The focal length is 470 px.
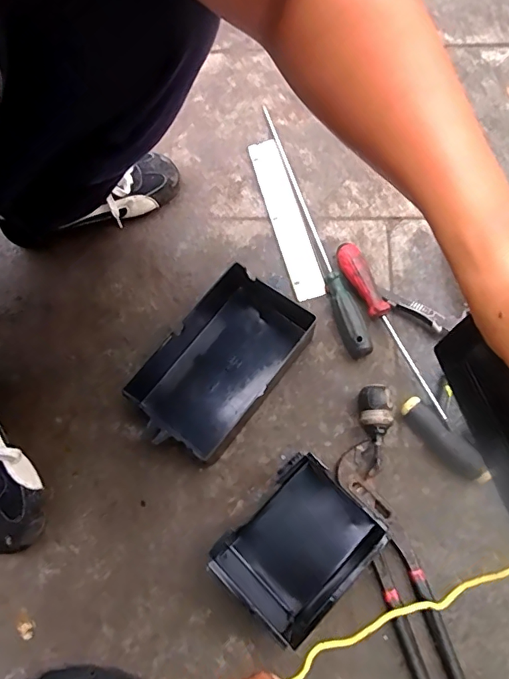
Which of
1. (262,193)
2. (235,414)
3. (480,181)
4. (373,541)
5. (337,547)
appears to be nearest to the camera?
(480,181)

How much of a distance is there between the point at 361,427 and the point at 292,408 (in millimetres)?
83

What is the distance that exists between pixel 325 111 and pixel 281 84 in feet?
1.54

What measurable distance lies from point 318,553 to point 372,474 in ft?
0.34

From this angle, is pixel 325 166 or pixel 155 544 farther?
pixel 325 166

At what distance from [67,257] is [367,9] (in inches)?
20.23

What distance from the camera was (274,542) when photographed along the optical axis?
51.4cm

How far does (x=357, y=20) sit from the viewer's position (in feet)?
0.87

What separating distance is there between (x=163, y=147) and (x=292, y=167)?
190 millimetres

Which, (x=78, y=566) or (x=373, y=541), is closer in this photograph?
(x=373, y=541)

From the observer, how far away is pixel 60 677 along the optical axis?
483mm

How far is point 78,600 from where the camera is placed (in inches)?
20.15

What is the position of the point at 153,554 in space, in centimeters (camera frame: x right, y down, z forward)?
(-11.2, 23.7, 52.3)

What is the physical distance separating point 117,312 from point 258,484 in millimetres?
282

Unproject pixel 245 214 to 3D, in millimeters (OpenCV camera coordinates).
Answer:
(-12, -172, 649)

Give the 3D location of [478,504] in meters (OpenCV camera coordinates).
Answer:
(0.248, 0.183, 0.524)

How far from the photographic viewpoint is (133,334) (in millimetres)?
605

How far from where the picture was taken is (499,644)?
19.18 inches

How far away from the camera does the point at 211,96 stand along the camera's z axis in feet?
2.35

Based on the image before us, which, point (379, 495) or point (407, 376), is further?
point (407, 376)

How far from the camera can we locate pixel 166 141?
0.69m

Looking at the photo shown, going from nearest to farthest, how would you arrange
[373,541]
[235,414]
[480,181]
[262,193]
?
[480,181], [373,541], [235,414], [262,193]

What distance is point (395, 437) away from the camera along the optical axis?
21.60 inches
